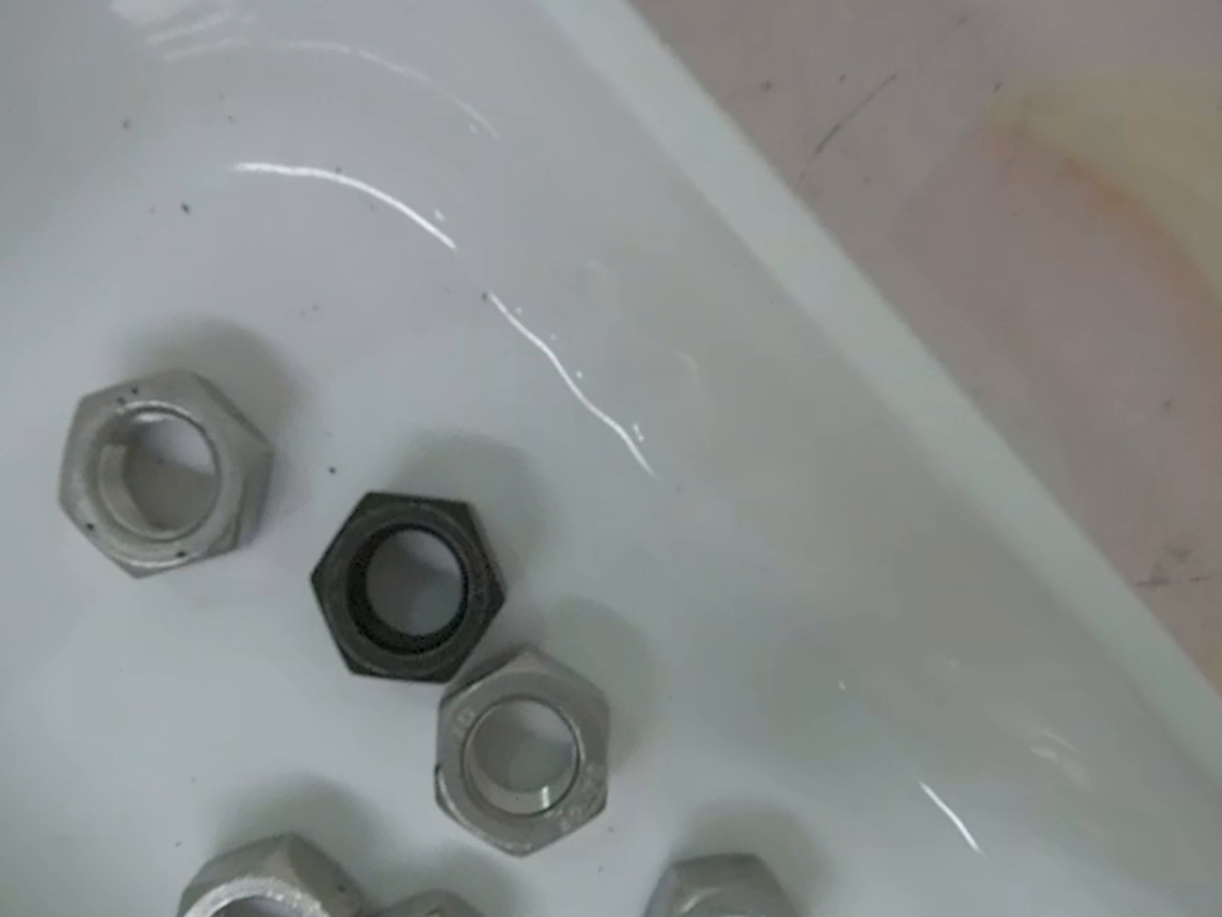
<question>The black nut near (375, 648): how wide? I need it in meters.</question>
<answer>0.026 m</answer>
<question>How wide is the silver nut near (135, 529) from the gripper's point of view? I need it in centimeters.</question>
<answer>2.7 cm</answer>
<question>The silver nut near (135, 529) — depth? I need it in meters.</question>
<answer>0.135 m</answer>
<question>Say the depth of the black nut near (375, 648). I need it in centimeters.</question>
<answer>13.6 cm</answer>
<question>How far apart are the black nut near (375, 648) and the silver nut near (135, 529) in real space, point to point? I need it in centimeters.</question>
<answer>3.5 cm</answer>
